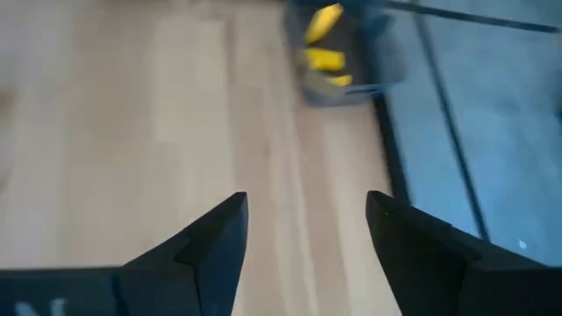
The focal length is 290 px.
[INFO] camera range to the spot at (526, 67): 211.5 centimeters.
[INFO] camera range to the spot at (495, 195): 167.7 centimeters.
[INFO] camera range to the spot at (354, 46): 49.5 centimeters.
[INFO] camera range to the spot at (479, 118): 180.8 centimeters.
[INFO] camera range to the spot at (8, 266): 27.7 centimeters.
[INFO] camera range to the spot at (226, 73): 40.8 centimeters.
